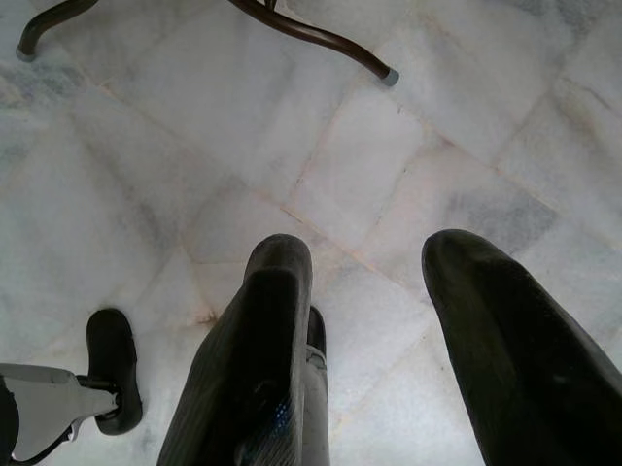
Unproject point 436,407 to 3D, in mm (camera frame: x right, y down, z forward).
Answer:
(200, 283, 621)

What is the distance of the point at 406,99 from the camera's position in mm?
659

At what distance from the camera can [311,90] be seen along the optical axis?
2.165 ft

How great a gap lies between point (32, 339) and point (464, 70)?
0.843 m

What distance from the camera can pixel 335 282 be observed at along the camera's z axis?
2.086ft

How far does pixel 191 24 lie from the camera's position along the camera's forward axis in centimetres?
67.1

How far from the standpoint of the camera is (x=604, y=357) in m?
0.061

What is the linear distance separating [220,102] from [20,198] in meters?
0.370

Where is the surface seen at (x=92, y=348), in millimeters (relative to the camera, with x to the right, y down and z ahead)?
(-340, 185, 610)

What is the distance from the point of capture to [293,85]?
66.1 cm

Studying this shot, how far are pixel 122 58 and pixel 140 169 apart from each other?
7.73 inches

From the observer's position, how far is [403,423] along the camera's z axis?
0.621m

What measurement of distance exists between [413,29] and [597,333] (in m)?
0.589

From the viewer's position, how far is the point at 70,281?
642 mm

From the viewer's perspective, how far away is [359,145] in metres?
0.653

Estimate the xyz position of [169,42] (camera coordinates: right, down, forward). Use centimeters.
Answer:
(-24.2, -32.1, 66.9)

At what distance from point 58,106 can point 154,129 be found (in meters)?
0.170

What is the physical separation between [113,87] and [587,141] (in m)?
0.807
